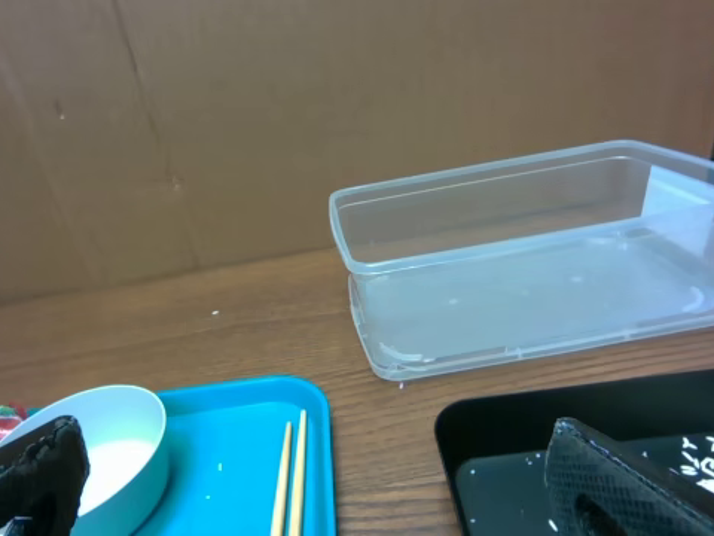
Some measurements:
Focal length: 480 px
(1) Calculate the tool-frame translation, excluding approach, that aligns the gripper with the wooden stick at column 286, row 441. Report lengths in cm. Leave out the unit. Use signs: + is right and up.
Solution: (-2.0, -17.7)
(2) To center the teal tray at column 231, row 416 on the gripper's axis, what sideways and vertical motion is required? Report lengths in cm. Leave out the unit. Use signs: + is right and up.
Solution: (-6.5, -18.9)
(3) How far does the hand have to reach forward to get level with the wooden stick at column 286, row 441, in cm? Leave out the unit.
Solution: 18.1
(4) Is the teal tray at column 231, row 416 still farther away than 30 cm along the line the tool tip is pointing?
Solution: no
